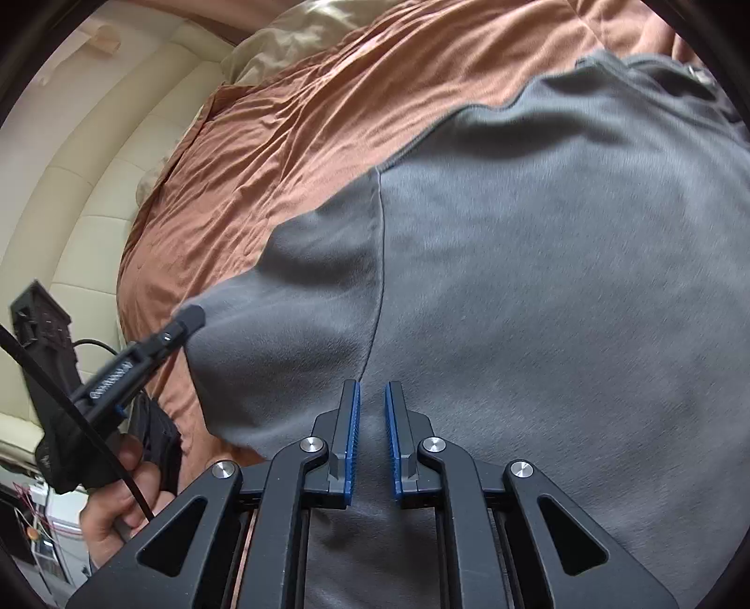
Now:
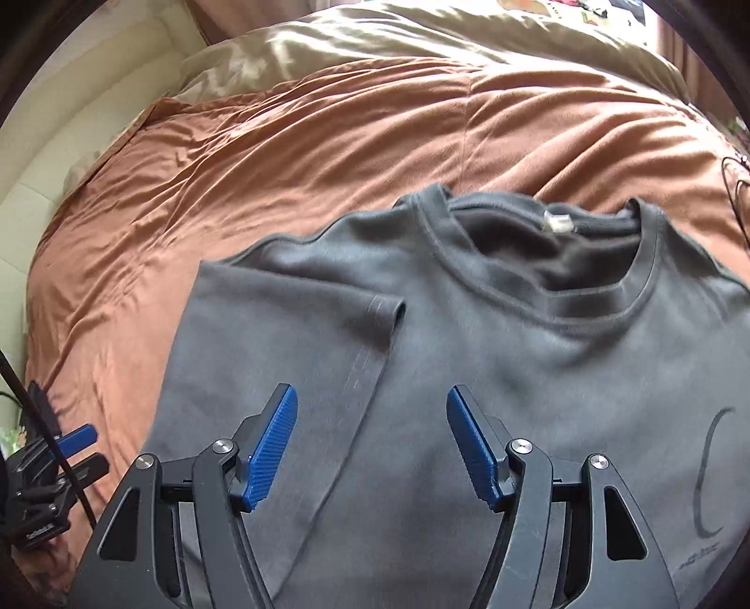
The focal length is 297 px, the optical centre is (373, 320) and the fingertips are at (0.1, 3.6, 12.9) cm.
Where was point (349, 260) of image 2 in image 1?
[569, 110]
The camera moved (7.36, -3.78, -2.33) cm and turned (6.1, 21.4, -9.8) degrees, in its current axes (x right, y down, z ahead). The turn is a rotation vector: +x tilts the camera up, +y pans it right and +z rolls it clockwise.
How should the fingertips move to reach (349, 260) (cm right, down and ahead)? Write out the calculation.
Same point in image 1: (569, 110)
Lens distortion: too large to triangulate
Estimated depth: about 16.2 cm
Right of the camera = (x - centre x) * depth / focal length = (349 - 373) * 16.2 / 297 = -1.3 cm
Down from the camera = (y - centre y) * depth / focal length = (260 - 320) * 16.2 / 297 = -3.3 cm
From the fingertips = (right, down, depth) - fingertips = (-1.3, -3.3, 16.2) - (0.1, 3.6, 12.9) = (-1.4, -6.9, 3.3) cm
Between the fingers? no
